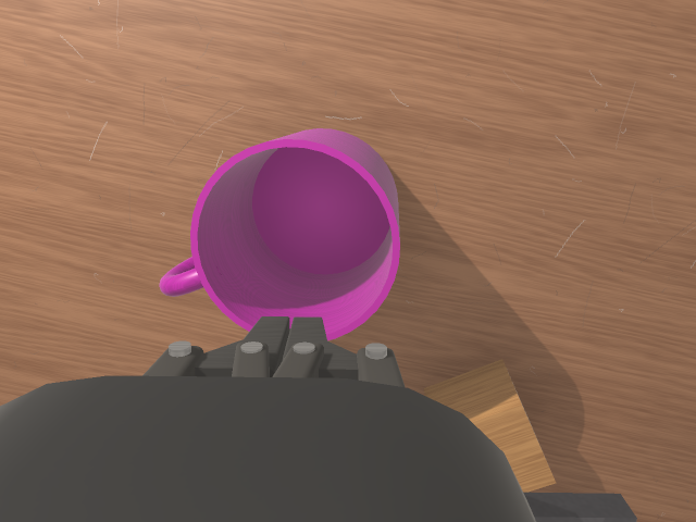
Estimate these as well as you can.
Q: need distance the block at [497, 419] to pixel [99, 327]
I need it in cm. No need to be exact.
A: 25
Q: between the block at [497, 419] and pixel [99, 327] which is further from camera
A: pixel [99, 327]
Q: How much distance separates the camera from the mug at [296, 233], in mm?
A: 309
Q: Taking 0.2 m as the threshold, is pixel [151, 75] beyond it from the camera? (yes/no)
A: yes
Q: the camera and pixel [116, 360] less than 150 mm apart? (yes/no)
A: no
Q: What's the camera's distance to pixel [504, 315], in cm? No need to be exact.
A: 32
